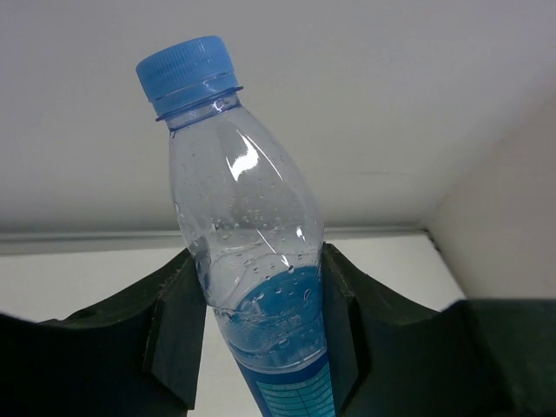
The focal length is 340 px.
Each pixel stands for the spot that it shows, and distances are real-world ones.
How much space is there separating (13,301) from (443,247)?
894 mm

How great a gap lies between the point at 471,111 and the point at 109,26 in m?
0.604

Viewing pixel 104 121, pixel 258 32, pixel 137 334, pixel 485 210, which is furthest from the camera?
pixel 485 210

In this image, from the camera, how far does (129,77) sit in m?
0.413

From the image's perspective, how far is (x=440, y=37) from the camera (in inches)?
19.21

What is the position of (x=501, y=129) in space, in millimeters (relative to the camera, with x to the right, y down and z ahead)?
(458, -164, 700)

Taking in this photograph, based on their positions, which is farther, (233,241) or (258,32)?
(258,32)

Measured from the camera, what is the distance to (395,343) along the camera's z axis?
0.046m

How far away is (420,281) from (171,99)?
0.765m

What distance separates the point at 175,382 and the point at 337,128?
53.1 centimetres

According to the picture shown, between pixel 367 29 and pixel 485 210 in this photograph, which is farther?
pixel 485 210

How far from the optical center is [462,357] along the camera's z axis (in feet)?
0.117

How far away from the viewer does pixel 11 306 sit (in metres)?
0.467

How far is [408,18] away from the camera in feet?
1.478

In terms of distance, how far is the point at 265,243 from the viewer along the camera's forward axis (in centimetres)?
11.7

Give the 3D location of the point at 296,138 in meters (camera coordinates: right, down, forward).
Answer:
(0.025, -0.116, 0.564)

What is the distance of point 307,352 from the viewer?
12.8 cm

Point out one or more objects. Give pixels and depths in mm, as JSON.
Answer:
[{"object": "bottle", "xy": [253, 261], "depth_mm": 118}]
